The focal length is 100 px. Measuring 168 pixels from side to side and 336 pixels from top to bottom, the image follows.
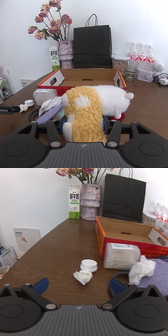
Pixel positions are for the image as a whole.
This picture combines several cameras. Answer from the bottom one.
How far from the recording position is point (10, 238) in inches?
40.49

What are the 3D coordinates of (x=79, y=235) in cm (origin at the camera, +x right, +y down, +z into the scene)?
(-1.7, -7.1, 41.2)

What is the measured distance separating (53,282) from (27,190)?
91.0 centimetres

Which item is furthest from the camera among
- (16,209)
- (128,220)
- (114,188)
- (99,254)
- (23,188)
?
(16,209)

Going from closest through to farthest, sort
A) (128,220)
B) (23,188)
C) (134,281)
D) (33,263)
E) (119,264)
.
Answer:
(134,281) < (119,264) < (33,263) < (128,220) < (23,188)

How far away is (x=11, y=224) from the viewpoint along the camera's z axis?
89.8 cm

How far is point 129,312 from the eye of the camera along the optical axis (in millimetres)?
48

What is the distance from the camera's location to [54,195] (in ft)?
2.141

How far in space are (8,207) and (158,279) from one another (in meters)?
1.328

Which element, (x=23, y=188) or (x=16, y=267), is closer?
(x=16, y=267)

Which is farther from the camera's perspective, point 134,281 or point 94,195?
point 94,195

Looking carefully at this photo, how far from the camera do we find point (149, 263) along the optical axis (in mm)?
179

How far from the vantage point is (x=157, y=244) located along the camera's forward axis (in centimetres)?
38.1

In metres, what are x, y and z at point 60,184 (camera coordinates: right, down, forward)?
(-0.174, -0.523, 0.596)

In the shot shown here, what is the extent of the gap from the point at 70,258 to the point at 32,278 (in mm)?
123

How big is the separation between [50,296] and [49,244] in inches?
8.22

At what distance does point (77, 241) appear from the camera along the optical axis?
364 mm

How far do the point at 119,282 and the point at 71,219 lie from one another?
58.7 centimetres

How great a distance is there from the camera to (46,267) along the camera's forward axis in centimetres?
24.2

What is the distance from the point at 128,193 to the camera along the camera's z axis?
0.451 meters

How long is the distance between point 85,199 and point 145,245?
44.5 centimetres

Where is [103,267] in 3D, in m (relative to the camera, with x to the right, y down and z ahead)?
(0.052, 0.041, 0.255)

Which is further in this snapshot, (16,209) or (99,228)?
(16,209)
